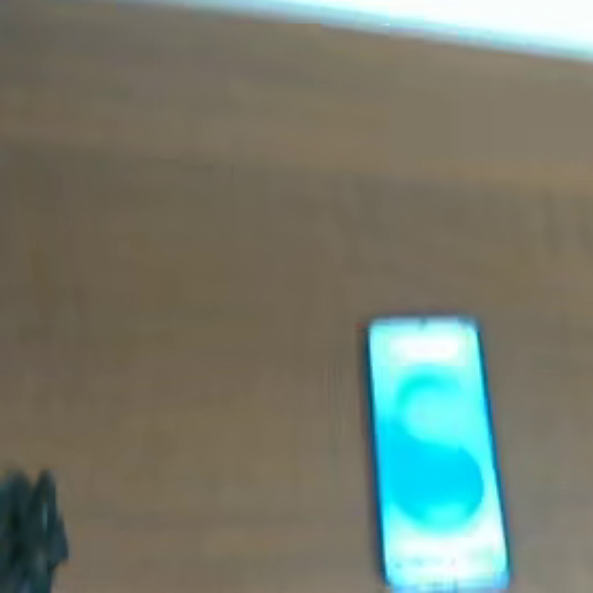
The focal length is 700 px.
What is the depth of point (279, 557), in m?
0.391
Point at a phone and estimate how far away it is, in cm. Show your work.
Location: (444, 538)
Edges: (374, 462), (494, 450)
Size in pixels = sqrt((494 - 374)^2 + (462 - 450)^2) = 121 px
True size ≈ 7.5 cm
Distance from the camera = focal length * true size / size in pixels = 700 * 7.5 / 121 = 43.4 cm
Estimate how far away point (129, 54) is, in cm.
51.1
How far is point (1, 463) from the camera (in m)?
0.384
